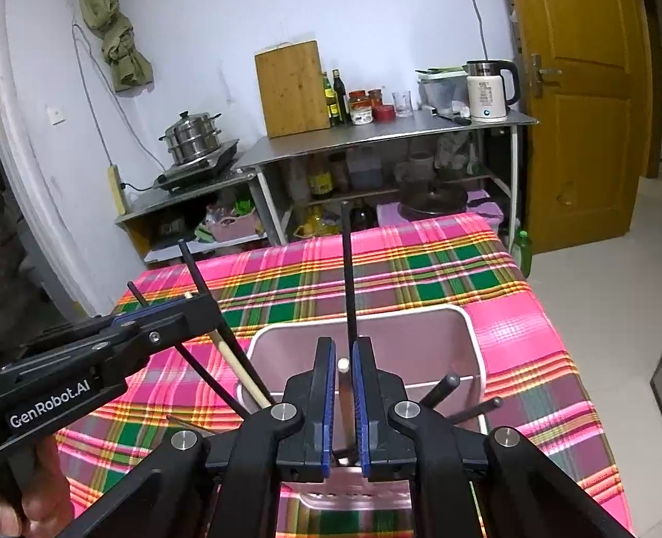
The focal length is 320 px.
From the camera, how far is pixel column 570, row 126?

102.0 centimeters or so.

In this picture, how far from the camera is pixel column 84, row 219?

Maybe 106.6 centimeters.

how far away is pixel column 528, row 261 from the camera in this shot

Depth: 126.1 centimeters.

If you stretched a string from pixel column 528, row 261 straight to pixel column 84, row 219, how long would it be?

Just about 196.0 centimeters.

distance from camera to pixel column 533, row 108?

Pixel column 533, row 108 sits about 100.1 centimeters away.

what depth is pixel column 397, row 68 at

It's roughly 128.8 centimeters from the lens.

